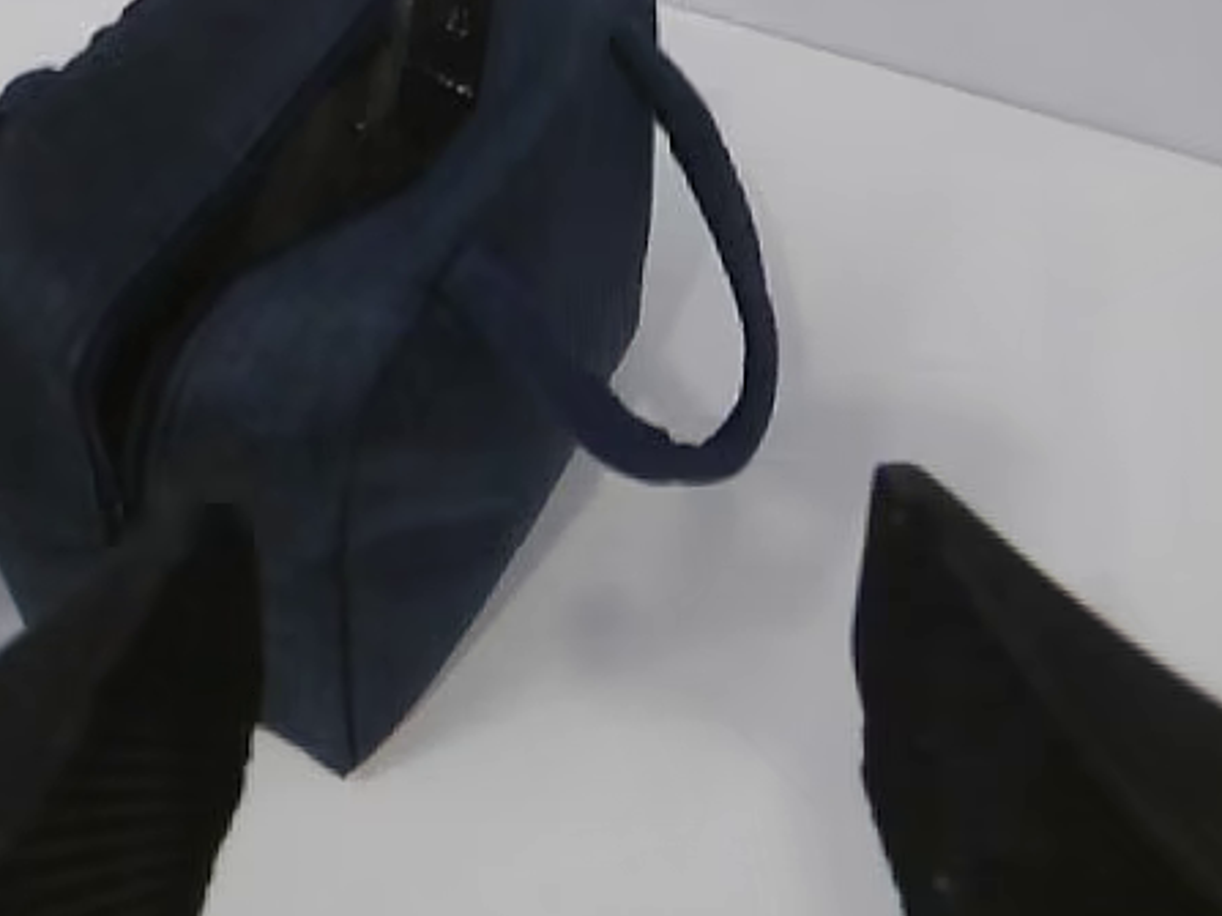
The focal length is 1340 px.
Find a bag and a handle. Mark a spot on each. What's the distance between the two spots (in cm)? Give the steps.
Bag: pixel (296, 258), depth: about 31.7 cm
Handle: pixel (630, 444), depth: about 32.4 cm
Offset in the image plane: about 9.1 cm
Depth offset = 32.4 - 31.7 = 0.7 cm
Straight-line distance = sqrt(offset in the image plane^2 + depth offset^2) = sqrt(9.1^2 + 0.7^2) = 9.1 cm
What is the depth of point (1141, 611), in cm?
45.8
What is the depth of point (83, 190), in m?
0.320
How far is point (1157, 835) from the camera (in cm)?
6.8
